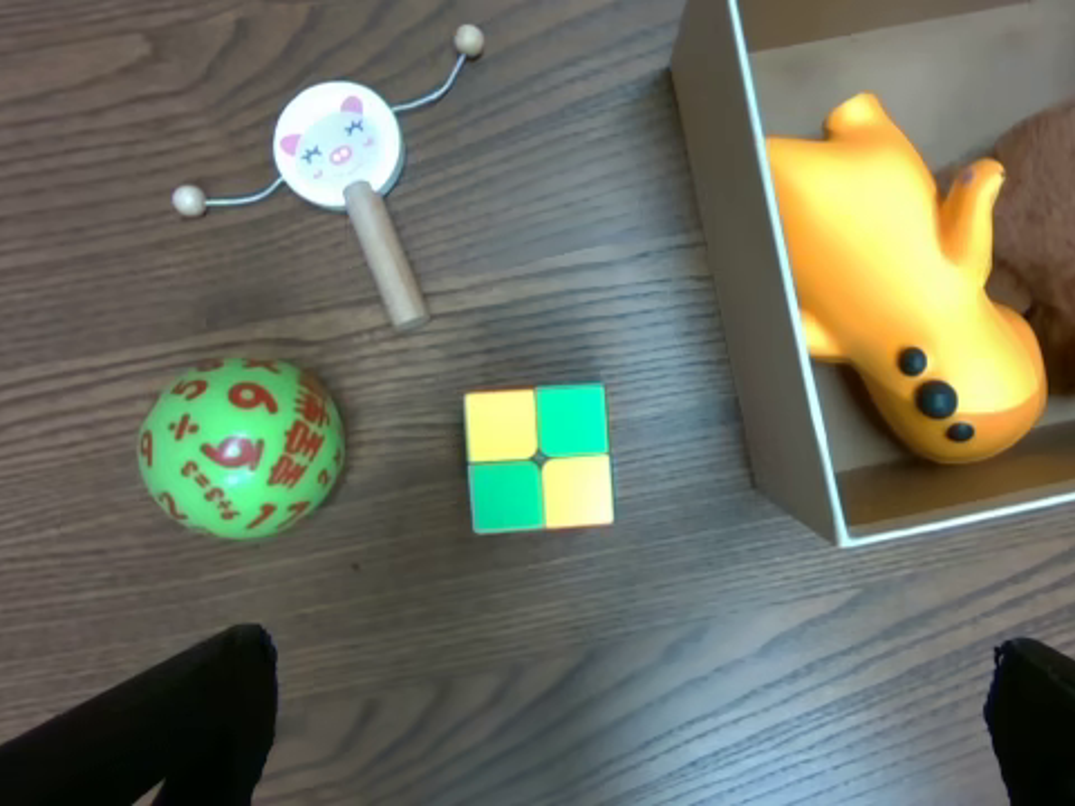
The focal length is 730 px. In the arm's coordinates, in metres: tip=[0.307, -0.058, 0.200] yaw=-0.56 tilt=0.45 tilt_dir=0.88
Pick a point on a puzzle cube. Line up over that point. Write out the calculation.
Puzzle cube: pixel (538, 457)
Going straight down, the gripper lands at: (605, 495)
Error right in the image ≈ -0.023 m
Error up in the image ≈ 0.013 m
Image right, in the arm's axes = (cos(yaw), sin(yaw)) = (cos(-0.56), sin(-0.56)) = (0.847, -0.531)
Image up, in the arm's axes = (-sin(yaw), cos(yaw)) = (0.531, 0.847)
Move = error right * image right + error up * image up = -0.023 * (0.847, -0.531) + 0.013 * (0.531, 0.847) = (-0.013, 0.023) m
New position = tip + move = (0.307, -0.058) + (-0.013, 0.023) = (0.294, -0.035) m
Distance to move = sqrt((-0.013)^2 + 0.023^2) = 0.026 m
Lined up before the move (within 0.02 m)? 0.026 >= 0.02, so no
